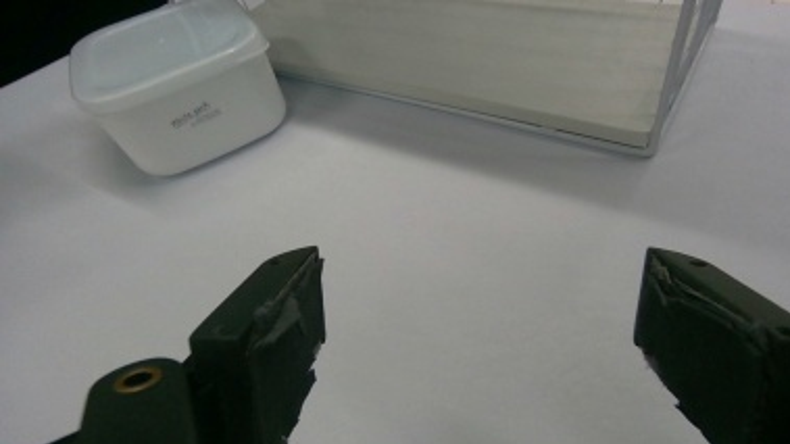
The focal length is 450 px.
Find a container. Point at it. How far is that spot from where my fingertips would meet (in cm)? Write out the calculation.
Where the fingertips would meet: pixel (477, 276), depth ≈ 11.2 cm
Container: pixel (176, 84), depth ≈ 25.5 cm
Ahead = object depth − fingertip depth = 25.5 − 11.2 = 14.3 cm
Right of the fingertips ≈ -15.9 cm
Down from the fingertips ≈ -10.0 cm
Straight-line distance = √(ahead² + right² + down²) = √(14.3² + (-15.9)² + (-10.0)²) = 23.6 cm
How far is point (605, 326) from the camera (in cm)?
18.7
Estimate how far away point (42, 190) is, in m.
0.310
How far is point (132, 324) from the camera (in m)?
0.224
